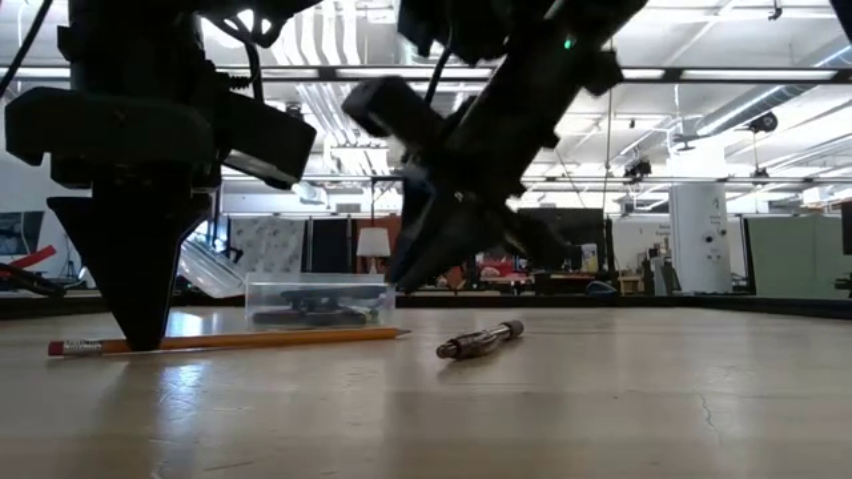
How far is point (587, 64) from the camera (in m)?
0.289
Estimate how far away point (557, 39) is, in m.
0.280
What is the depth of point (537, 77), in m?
0.276
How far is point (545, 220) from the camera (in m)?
0.304
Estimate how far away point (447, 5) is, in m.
0.277
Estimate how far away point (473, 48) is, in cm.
28.7
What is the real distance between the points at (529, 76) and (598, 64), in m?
0.057
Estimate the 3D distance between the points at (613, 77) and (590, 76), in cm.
1.8
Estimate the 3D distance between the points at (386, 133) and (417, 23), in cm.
8.0
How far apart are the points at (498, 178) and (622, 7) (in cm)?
14.2
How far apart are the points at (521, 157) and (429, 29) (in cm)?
10.8
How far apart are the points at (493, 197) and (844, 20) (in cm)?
37.0
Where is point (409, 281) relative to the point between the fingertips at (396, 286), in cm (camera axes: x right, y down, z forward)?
0.9, -0.3, 0.0
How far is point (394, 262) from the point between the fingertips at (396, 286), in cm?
1.7
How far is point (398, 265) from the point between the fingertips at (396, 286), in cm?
1.9
